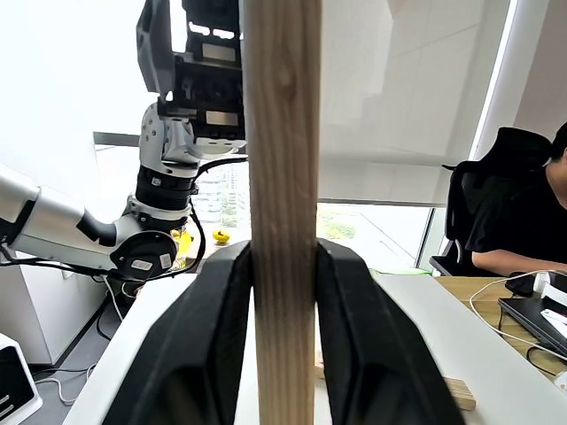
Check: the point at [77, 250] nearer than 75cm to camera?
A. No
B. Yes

B. Yes

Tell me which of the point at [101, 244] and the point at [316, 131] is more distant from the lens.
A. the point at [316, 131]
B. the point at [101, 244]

B. the point at [101, 244]

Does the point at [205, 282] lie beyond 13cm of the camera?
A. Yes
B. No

B. No

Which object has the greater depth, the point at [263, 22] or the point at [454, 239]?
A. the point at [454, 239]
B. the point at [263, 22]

A. the point at [454, 239]

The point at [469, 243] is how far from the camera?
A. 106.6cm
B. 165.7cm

A. 106.6cm

